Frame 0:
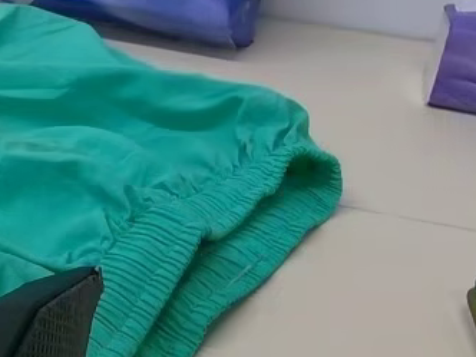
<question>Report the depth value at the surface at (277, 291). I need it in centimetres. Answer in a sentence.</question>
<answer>The estimated depth of the surface at (277, 291) from the camera is 20.3 cm.</answer>
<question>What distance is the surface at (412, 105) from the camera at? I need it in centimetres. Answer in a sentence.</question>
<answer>The camera's distance to the surface at (412, 105) comes out to 42.1 cm.</answer>
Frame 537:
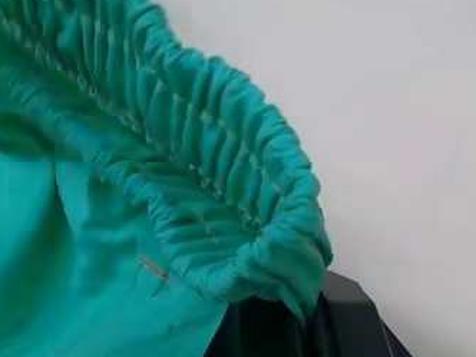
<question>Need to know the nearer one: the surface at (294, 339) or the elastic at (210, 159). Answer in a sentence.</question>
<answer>Of the elastic at (210, 159) and the surface at (294, 339), the one nearer the lens is the surface at (294, 339).</answer>
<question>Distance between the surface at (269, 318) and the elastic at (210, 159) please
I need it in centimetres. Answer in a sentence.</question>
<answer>The distance of the surface at (269, 318) from the elastic at (210, 159) is about 3.1 cm.</answer>
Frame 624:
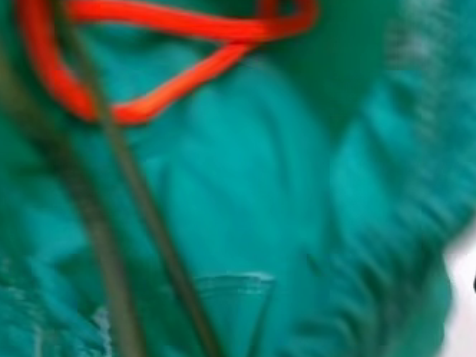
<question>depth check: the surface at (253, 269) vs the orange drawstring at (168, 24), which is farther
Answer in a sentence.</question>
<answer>Seen from the camera, of the surface at (253, 269) and the orange drawstring at (168, 24) the further one is the orange drawstring at (168, 24).</answer>
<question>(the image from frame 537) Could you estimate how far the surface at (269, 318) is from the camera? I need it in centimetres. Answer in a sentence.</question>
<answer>The surface at (269, 318) is at a depth of 7.0 cm.</answer>
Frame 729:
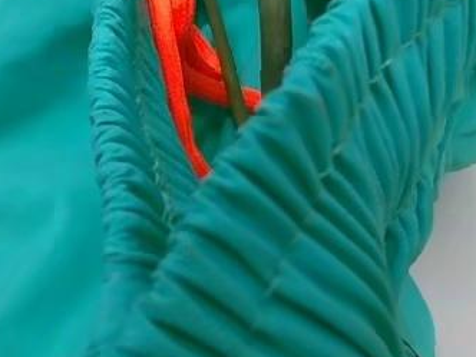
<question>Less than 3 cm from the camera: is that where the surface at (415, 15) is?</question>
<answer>Nope.</answer>
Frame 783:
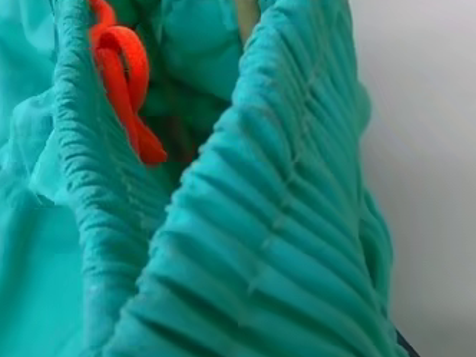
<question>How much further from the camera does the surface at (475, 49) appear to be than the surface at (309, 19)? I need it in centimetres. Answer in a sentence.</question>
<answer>The extra depth of the surface at (475, 49) over the surface at (309, 19) is 15.6 cm.</answer>
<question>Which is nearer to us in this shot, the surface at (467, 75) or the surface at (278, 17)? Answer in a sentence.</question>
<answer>Comparing the surface at (467, 75) with the surface at (278, 17), the nearer to the camera is the surface at (278, 17).</answer>
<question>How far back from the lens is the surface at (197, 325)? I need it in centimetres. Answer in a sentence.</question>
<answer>Looking through the camera, the surface at (197, 325) is about 5.9 cm away.</answer>
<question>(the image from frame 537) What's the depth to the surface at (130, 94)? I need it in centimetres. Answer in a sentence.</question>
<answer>The scene depth at the surface at (130, 94) is 10.2 cm.</answer>
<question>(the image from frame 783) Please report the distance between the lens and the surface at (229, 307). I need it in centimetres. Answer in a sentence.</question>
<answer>The surface at (229, 307) lies at roughly 6.1 cm from the camera.</answer>
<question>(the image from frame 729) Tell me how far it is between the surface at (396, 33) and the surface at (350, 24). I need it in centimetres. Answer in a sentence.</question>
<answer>The Euclidean distance from the surface at (396, 33) to the surface at (350, 24) measures 0.6 cm.</answer>
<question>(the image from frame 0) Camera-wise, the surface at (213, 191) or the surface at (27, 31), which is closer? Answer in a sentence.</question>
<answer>Out of the surface at (213, 191) and the surface at (27, 31), closest to the camera is the surface at (213, 191).</answer>
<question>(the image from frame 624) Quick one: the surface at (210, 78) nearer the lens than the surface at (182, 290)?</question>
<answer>Nope.</answer>
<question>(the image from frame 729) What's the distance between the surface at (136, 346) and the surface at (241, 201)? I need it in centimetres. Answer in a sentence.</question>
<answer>A straight line from the surface at (136, 346) to the surface at (241, 201) would be 2.0 cm long.</answer>
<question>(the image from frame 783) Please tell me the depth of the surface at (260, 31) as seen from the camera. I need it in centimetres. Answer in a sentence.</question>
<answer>From the lens, the surface at (260, 31) is about 7.4 cm away.</answer>
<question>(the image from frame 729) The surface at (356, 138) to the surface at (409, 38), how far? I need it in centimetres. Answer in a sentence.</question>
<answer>From the surface at (356, 138) to the surface at (409, 38) it is 1.3 cm.</answer>
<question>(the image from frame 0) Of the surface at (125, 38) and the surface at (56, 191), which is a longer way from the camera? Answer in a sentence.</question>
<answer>Between the surface at (125, 38) and the surface at (56, 191), the greater distance from the camera belongs to the surface at (125, 38).</answer>
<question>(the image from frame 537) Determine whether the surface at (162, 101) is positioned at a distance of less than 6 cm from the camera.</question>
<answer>Nope.</answer>
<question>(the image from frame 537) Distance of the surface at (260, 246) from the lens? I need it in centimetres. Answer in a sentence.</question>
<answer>Relative to the camera, the surface at (260, 246) sits at a depth of 7.1 cm.</answer>
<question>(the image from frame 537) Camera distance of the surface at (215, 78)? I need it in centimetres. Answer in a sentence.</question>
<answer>The picture puts the surface at (215, 78) at a depth of 8.6 cm.</answer>
